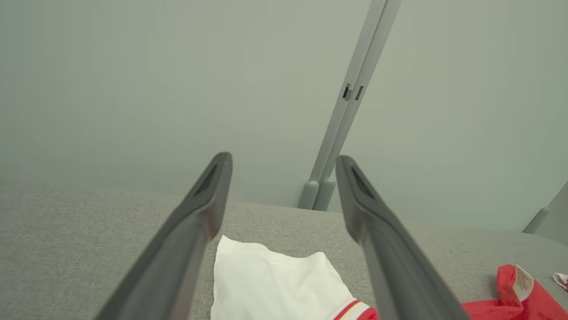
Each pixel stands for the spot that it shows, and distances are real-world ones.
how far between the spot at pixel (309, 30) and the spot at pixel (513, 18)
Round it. ~49 cm
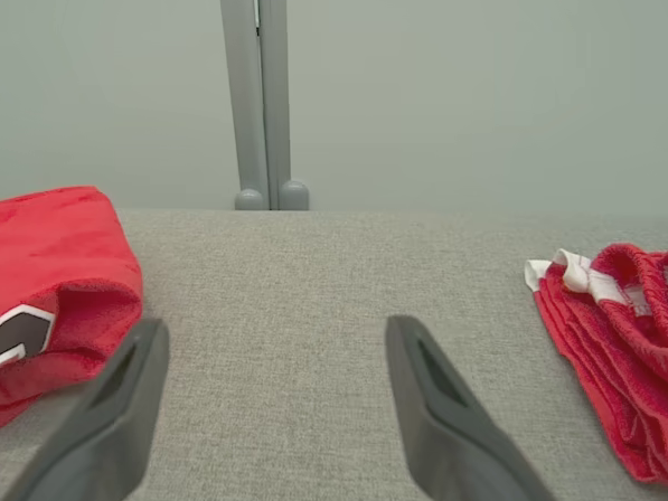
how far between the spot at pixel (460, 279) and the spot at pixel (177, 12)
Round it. ~46 cm
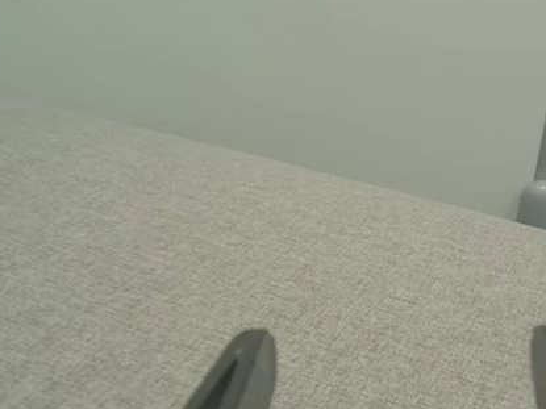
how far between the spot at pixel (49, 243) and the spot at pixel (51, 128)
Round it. ~14 cm
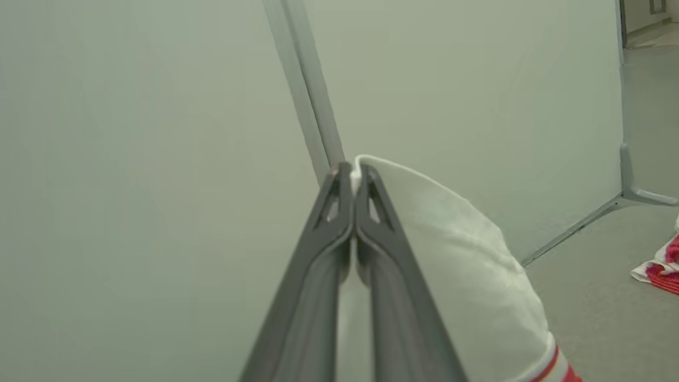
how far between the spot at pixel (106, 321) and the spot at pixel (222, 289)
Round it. ~17 cm
